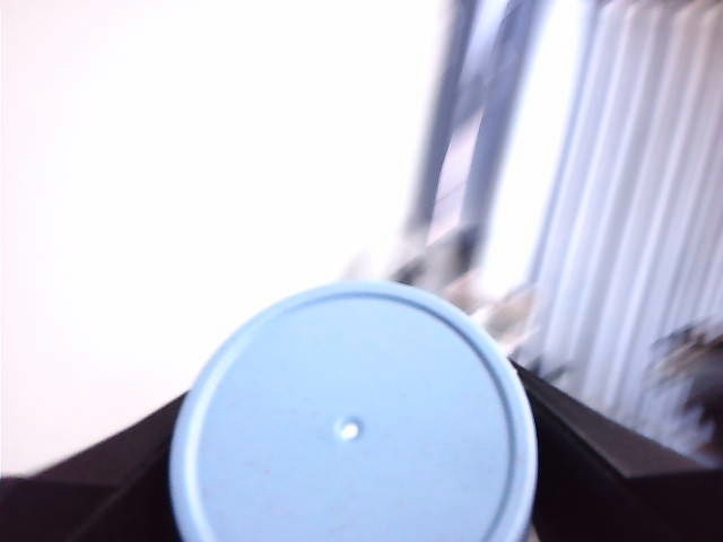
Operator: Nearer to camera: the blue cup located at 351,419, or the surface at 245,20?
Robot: The blue cup located at 351,419 is closest.
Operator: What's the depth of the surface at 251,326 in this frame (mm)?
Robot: The surface at 251,326 sits about 103 millimetres away.
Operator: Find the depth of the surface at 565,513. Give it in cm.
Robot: The surface at 565,513 sits about 10 centimetres away.
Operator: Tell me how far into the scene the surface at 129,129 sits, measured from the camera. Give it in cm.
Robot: Depth: 74 centimetres.
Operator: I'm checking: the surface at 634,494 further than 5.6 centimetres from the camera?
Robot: yes
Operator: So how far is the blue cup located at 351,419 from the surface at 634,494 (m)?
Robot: That's roughly 0.05 metres.
